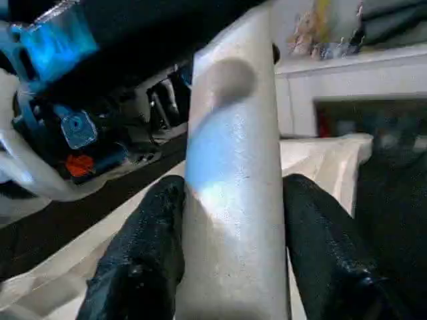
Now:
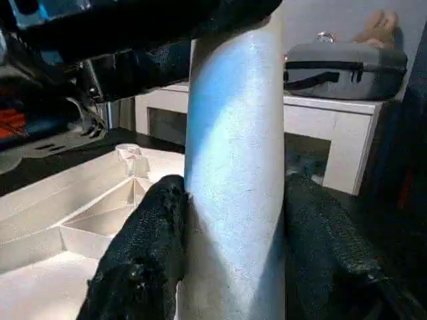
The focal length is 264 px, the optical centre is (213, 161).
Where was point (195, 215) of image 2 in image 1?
moved
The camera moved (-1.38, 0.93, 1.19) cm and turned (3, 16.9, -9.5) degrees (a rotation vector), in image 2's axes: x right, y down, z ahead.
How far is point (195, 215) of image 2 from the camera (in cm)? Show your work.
In image 1: it moved, so can't triangulate
Estimated depth ≈ 9.2 cm
